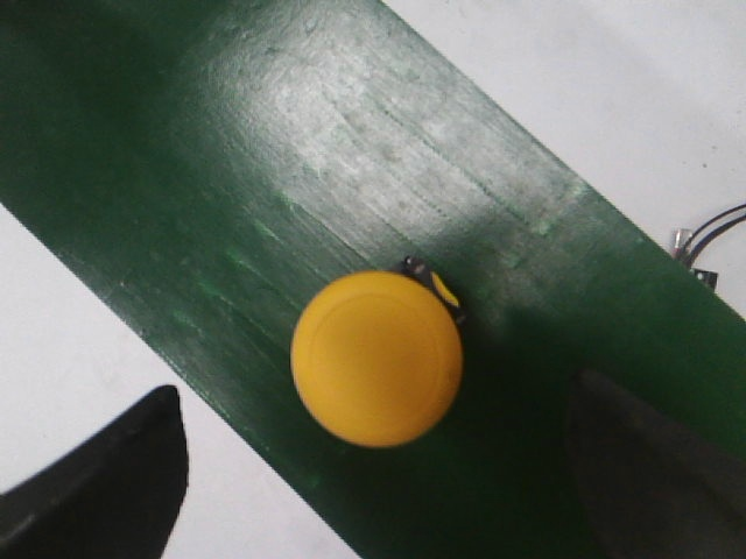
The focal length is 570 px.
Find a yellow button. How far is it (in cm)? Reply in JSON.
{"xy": [377, 358], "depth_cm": 13.0}
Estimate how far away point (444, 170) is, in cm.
18.7
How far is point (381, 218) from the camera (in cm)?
19.0
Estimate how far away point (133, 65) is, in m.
0.20
